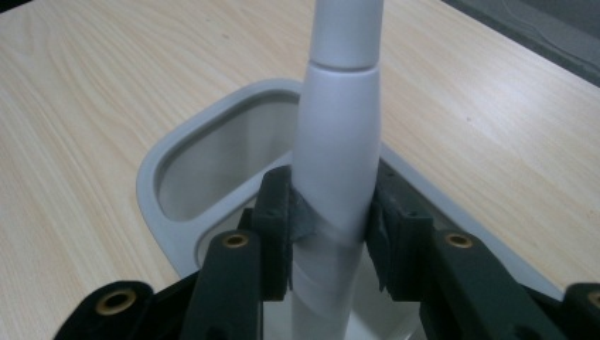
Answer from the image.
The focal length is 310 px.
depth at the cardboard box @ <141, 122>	no cardboard box in this image
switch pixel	not in the image
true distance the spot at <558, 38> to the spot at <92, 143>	1.602 meters
